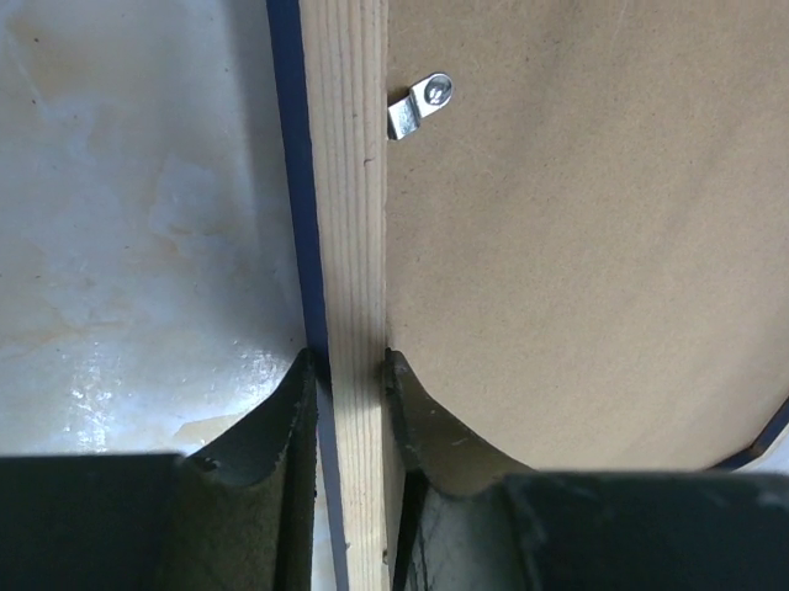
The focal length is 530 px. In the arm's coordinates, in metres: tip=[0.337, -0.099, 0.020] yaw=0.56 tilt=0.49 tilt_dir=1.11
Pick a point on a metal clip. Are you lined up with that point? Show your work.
Metal clip: at (429, 97)
Going straight down, the gripper lands at: (352, 364)
Gap right in the image: about 0.018 m
Gap up in the image: about 0.070 m
Image right, in the arm's axes = (cos(yaw), sin(yaw)) = (cos(0.56), sin(0.56)) = (0.847, 0.531)
Image up, in the arm's axes = (-sin(yaw), cos(yaw)) = (-0.531, 0.847)
Move = gap right * image right + gap up * image up = 0.018 * (0.847, 0.531) + 0.070 * (-0.531, 0.847) = (-0.022, 0.069) m
New position = tip + move = (0.337, -0.099) + (-0.022, 0.069) = (0.315, -0.030) m
Distance to move = sqrt((-0.022)^2 + 0.069^2) = 0.072 m
Lined up (within 0.02 m)? 0.072 >= 0.02, so no
